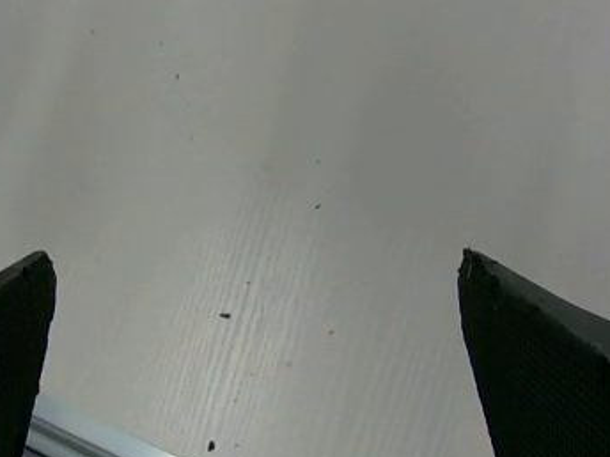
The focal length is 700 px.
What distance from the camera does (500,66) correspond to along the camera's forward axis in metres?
0.371

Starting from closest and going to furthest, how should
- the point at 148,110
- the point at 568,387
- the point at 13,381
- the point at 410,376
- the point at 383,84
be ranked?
the point at 568,387, the point at 13,381, the point at 410,376, the point at 383,84, the point at 148,110

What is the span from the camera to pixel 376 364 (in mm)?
366

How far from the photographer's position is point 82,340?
0.407 meters

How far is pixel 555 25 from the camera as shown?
0.366m

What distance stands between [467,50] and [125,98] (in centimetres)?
20.7

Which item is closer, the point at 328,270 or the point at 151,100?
the point at 328,270

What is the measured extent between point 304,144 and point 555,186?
13.4 centimetres

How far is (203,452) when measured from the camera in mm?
381

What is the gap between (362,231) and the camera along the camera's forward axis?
14.82 inches

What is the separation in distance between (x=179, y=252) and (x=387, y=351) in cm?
12.9

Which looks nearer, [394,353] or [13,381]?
[13,381]

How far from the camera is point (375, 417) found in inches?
14.27

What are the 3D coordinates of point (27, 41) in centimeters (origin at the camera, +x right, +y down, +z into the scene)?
(-18.7, -12.6, 44.7)

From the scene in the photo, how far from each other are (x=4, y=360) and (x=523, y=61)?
0.321 meters

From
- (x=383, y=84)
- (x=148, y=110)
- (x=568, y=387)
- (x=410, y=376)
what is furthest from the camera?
(x=148, y=110)

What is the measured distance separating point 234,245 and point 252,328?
47 mm

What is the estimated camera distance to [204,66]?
16.25 inches

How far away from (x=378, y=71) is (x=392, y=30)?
0.025 m

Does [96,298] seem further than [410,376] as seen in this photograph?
Yes

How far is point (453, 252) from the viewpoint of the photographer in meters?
0.364

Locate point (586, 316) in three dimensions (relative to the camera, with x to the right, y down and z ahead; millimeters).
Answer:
(43, 13, 111)

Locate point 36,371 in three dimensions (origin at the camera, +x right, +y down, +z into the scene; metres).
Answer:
(-0.053, 0.028, 0.136)
